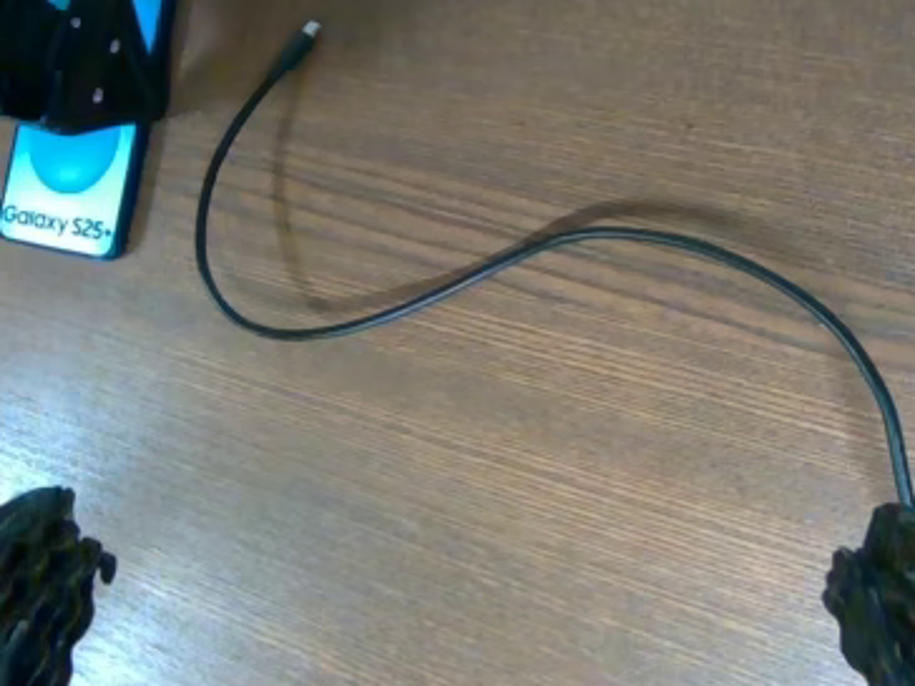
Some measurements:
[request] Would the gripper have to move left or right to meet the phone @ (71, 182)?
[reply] left
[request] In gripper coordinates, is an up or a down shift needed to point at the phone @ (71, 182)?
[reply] down
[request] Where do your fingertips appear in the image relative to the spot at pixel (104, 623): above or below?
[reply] above
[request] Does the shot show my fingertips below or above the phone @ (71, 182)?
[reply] below
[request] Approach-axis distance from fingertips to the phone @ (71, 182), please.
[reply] roughly 0.291 metres
